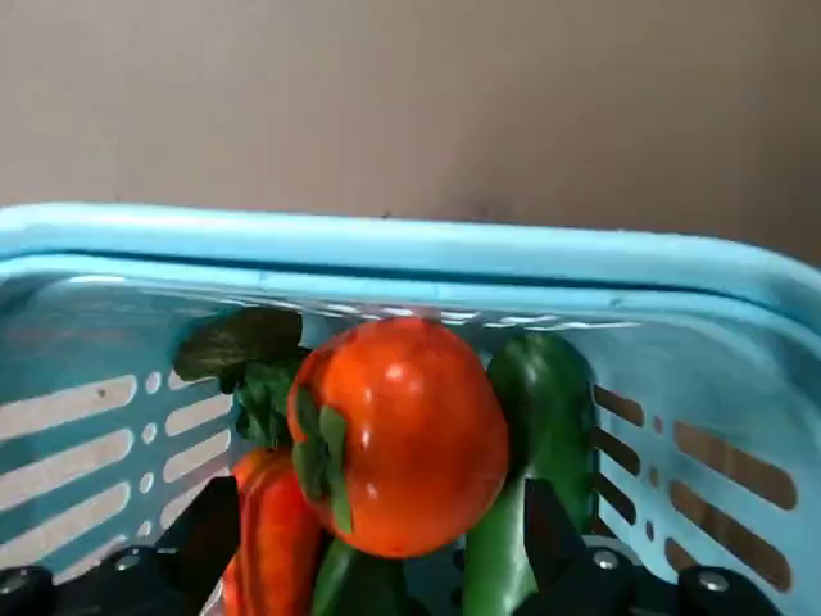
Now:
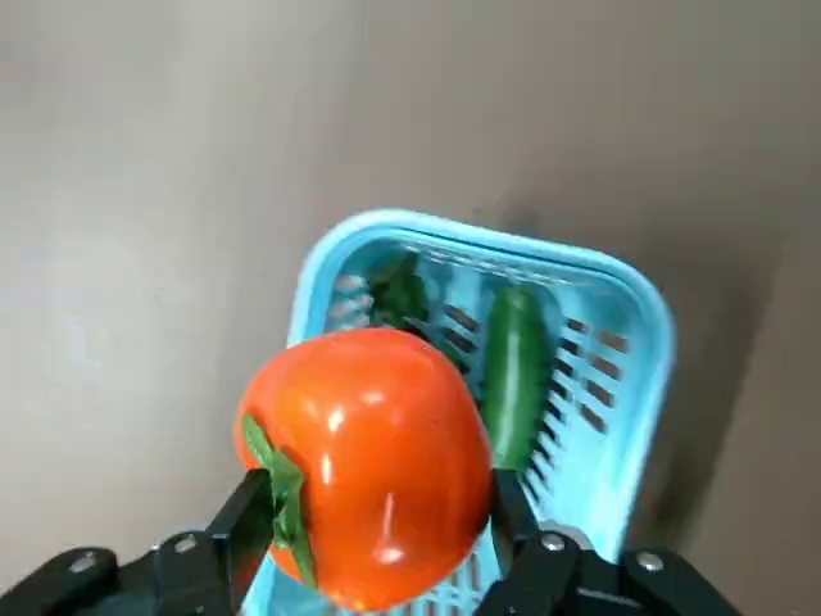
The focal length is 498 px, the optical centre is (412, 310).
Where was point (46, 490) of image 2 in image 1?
out of view
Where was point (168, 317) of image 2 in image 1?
out of view
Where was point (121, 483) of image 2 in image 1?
out of view
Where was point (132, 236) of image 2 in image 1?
out of view
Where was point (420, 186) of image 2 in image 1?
[289, 193]
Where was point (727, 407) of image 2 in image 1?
out of view
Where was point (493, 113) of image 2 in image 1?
[390, 48]
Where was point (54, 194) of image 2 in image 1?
out of view
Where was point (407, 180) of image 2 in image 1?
[265, 186]
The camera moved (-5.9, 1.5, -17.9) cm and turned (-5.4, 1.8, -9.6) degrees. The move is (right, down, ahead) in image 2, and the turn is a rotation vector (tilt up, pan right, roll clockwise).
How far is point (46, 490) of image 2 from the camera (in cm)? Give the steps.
Match in image 1: out of view, so can't triangulate
Depth by eye ≈ 44.4 cm
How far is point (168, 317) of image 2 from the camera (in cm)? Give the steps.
Match in image 1: out of view, so can't triangulate
Depth by eye ≈ 42.2 cm
